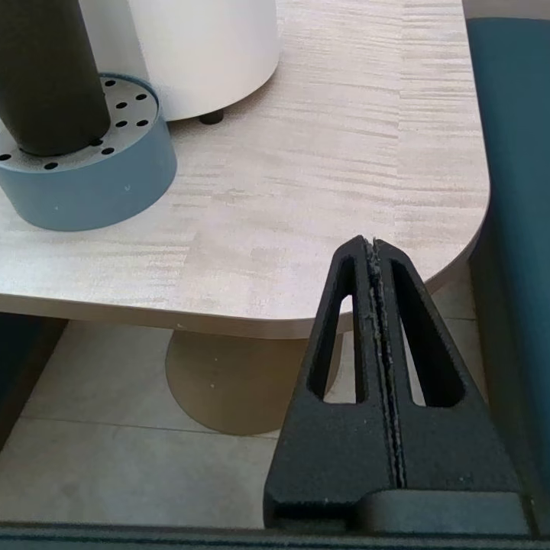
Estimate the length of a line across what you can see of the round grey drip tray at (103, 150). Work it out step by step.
Real size ≈ 11.2 cm
Endpoints: (0, 184), (167, 130)
Size in the image = √((167 - 0)² + (184 - 130)²) = 176 px
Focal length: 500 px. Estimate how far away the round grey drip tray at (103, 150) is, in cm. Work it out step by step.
Depth = focal length × real size / size in the image = 500 × 11.2 / 176 = 31.8 cm
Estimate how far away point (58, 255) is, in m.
0.321
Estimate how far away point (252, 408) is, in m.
1.092
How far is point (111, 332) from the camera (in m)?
1.234
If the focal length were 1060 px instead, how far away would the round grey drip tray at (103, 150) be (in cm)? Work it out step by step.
Depth = focal length × real size / size in the image = 1060 × 11.2 / 176 = 67.5 cm
